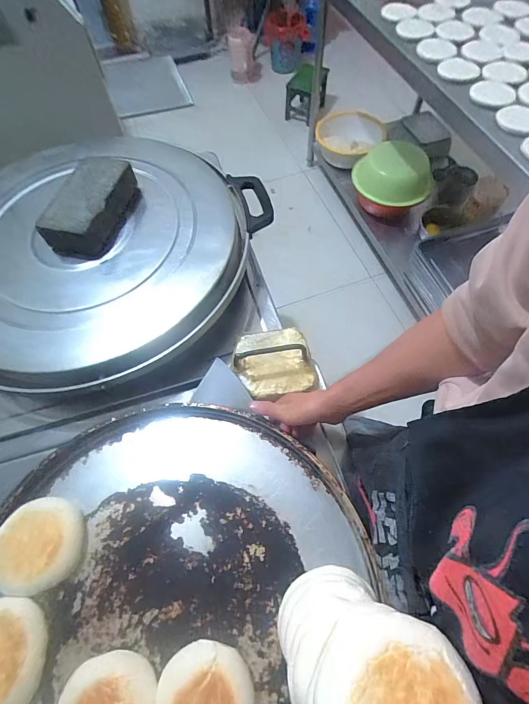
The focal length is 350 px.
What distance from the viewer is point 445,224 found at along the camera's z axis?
5.423 ft

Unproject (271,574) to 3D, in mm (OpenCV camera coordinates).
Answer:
(9, 307, 484)

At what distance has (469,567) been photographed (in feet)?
0.74

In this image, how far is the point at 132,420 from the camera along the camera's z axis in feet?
1.87

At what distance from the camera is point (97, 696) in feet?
1.32

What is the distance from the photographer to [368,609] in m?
0.31

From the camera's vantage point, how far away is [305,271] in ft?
6.41

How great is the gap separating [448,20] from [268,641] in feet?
5.48

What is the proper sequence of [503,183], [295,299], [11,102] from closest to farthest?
[11,102] → [503,183] → [295,299]

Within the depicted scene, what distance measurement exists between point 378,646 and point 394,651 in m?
0.01

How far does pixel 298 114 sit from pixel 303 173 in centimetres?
78.6

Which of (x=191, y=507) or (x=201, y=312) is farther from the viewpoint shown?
(x=201, y=312)

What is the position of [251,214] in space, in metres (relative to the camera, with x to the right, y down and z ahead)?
(-0.027, -0.291, 0.735)

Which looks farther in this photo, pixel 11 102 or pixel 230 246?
pixel 11 102

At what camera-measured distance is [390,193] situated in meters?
1.55

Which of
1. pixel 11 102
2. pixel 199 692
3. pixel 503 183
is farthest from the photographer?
pixel 503 183

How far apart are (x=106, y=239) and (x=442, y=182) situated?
1568mm

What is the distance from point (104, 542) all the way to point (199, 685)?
0.22 m

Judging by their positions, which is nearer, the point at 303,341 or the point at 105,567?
the point at 105,567

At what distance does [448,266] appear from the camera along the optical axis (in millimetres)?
1222

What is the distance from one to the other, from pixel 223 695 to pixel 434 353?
465 mm

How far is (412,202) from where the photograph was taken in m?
1.59

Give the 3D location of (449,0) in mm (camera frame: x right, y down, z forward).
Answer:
(611, -1160, 1149)
